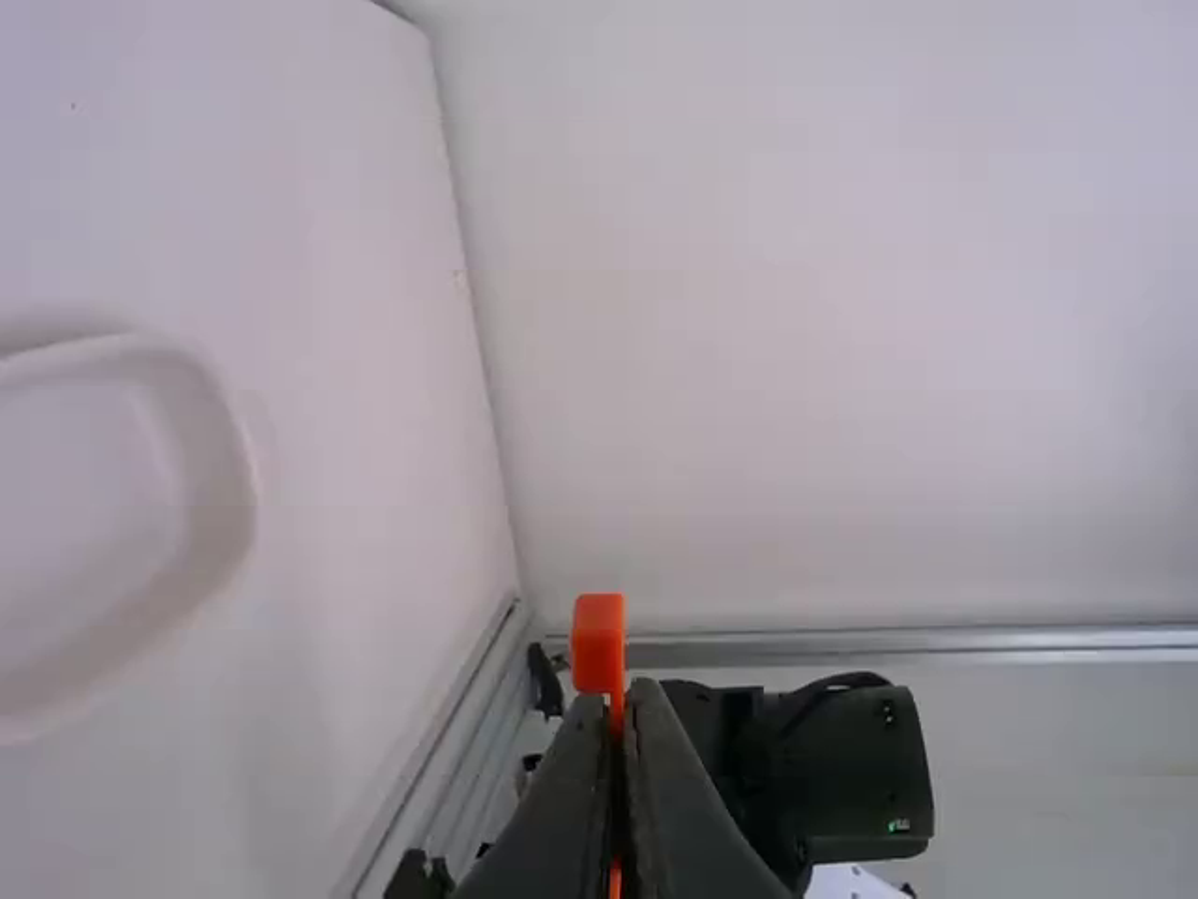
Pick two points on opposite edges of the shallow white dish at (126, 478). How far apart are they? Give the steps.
Physical size ≈ 15.3 cm
Edges: (127, 336), (127, 663)
Apparent size = 663 - 336 = 327 px
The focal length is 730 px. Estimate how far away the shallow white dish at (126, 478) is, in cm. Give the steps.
Distance from the camera = focal length · physical size / apparent size = 730 · 15.3 / 327 = 34.2 cm
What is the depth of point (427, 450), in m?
0.75
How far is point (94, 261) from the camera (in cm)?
36.7
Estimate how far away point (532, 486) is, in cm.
97.6
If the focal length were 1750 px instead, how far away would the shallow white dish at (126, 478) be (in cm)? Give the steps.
Distance from the camera = focal length · physical size / apparent size = 1750 · 15.3 / 327 = 81.9 cm
